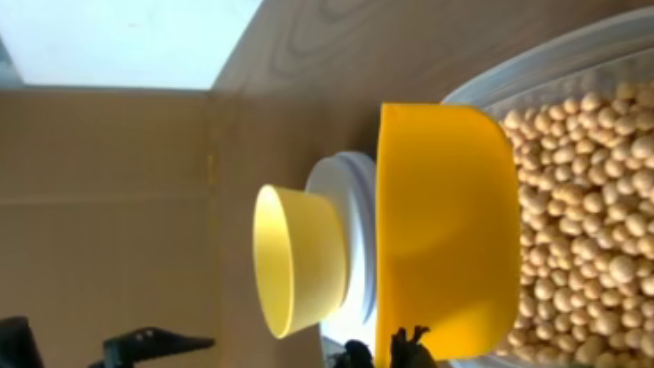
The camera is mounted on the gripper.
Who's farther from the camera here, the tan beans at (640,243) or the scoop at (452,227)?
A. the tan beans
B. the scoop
A.
